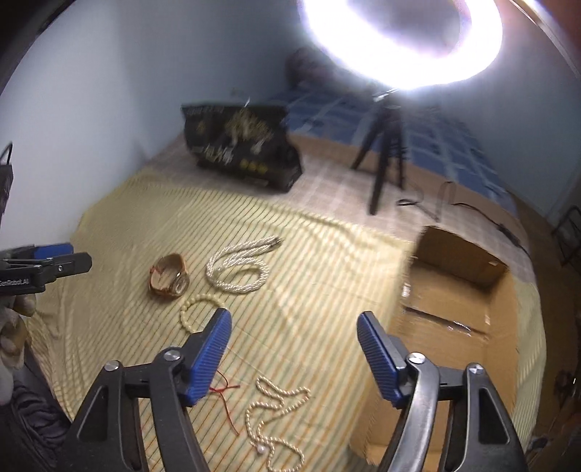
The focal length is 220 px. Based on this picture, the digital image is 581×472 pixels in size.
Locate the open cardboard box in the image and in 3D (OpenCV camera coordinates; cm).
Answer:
(472, 291), at (25.9, 5.5, 24.0)

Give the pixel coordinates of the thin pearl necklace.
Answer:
(276, 415)

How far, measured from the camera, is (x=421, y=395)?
0.162 feet

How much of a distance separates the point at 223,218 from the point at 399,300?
26.1cm

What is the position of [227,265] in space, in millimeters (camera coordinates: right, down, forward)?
(-83, 17, 280)

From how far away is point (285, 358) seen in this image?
0.694 feet

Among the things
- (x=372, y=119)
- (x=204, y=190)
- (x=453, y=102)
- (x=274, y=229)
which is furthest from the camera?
(x=453, y=102)

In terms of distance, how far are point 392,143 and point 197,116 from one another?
1.102ft

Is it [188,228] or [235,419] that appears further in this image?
[188,228]

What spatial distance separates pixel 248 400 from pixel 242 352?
5.3 centimetres

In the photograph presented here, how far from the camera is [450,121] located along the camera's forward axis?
830 millimetres

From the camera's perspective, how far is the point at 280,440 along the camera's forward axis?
160mm

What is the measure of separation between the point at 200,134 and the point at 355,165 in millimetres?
305

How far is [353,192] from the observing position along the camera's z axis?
0.371 meters

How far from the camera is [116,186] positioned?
398mm

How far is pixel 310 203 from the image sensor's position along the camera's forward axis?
1.140 feet

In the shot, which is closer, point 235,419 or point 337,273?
point 235,419

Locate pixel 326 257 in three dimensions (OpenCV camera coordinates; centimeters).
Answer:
(4.5, 0.7, 28.5)

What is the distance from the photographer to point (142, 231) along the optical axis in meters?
0.312
